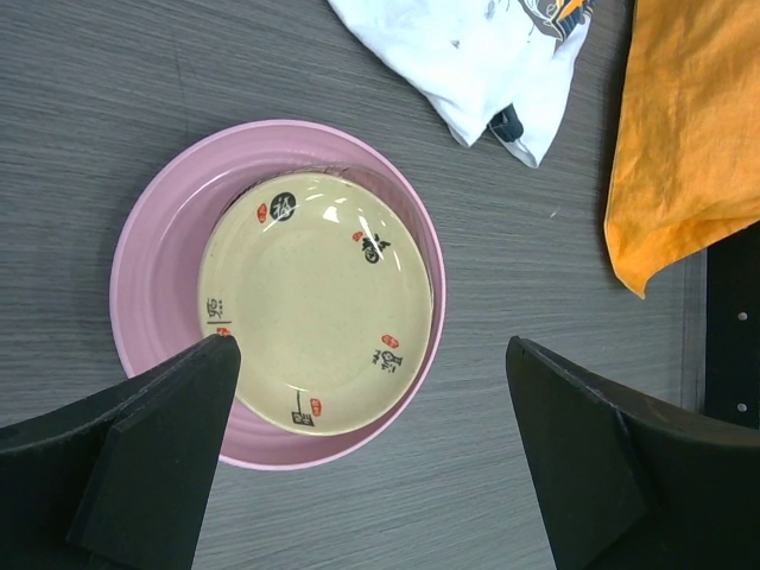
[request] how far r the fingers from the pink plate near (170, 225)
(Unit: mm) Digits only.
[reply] 151
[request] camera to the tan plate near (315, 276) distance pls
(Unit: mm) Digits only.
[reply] 287
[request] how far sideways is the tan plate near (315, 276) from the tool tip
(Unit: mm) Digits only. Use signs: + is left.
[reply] 36
